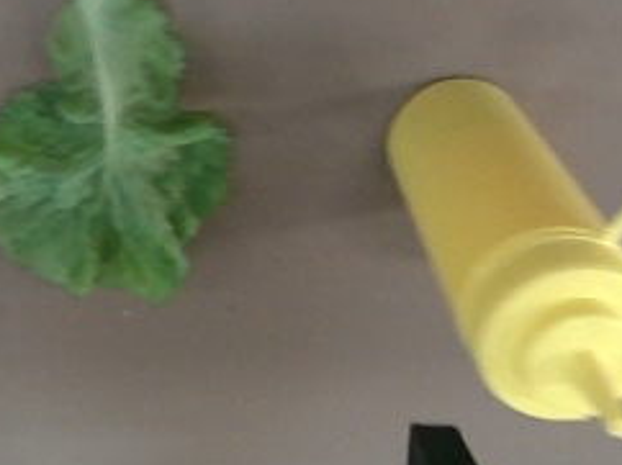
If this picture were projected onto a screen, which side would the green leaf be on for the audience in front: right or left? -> left
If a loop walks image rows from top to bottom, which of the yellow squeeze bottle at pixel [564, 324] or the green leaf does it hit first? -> the green leaf
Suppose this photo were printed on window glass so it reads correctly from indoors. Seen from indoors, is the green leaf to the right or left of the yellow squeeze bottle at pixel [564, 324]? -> left
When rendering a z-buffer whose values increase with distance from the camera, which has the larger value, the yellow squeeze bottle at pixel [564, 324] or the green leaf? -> the green leaf
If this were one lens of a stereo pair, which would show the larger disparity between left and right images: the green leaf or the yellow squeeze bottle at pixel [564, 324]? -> the yellow squeeze bottle
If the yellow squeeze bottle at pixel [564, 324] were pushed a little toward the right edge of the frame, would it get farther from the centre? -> yes
